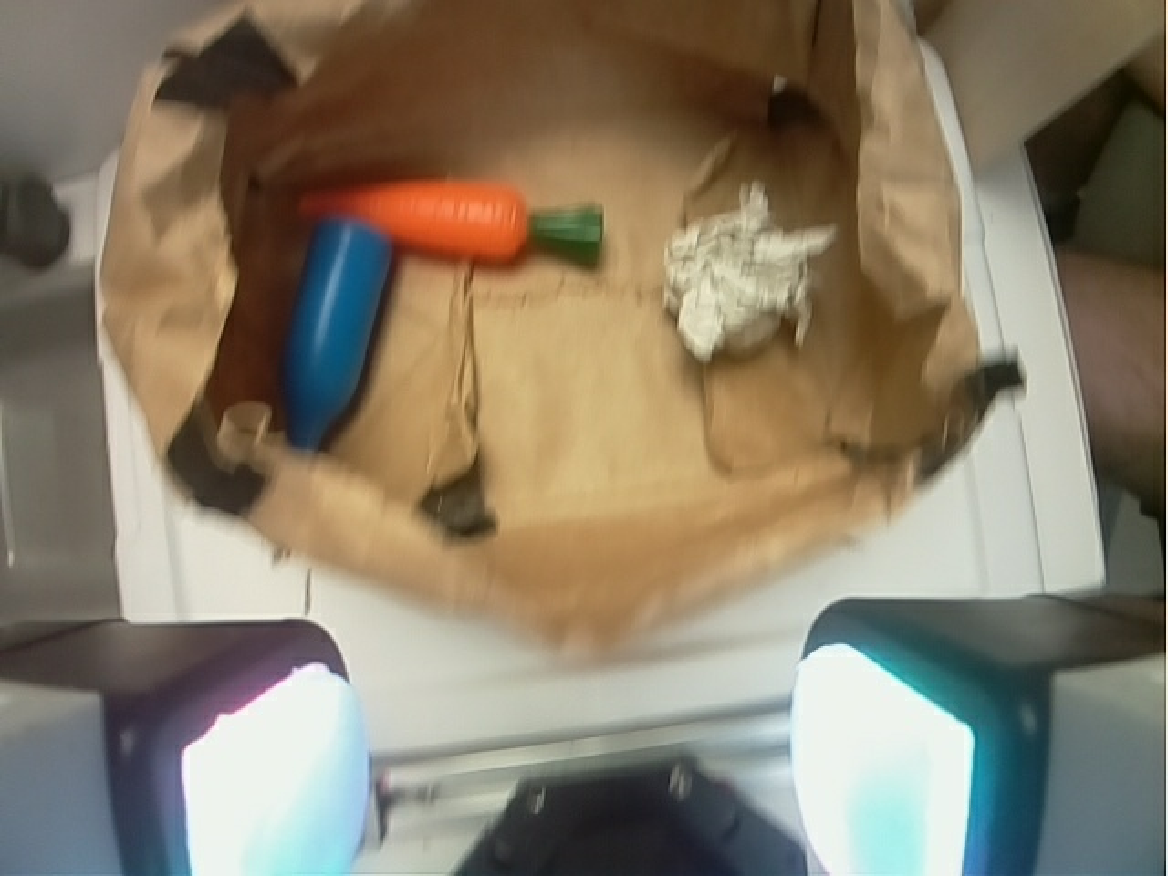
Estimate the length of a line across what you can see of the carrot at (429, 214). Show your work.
Actual span: about 12.6 cm
Opposite edges: (304, 198), (601, 236)
Apparent span = sqrt((601 - 304)^2 + (236 - 198)^2) = 299 px
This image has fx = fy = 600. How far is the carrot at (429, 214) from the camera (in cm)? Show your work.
Distance = focal length * actual span / apparent span = 600 * 12.6 / 299 = 25.3 cm
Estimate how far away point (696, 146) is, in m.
0.266
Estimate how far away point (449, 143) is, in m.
0.264
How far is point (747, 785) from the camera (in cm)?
25.5
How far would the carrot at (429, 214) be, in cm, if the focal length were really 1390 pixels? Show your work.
Distance = focal length * actual span / apparent span = 1390 * 12.6 / 299 = 58.6 cm
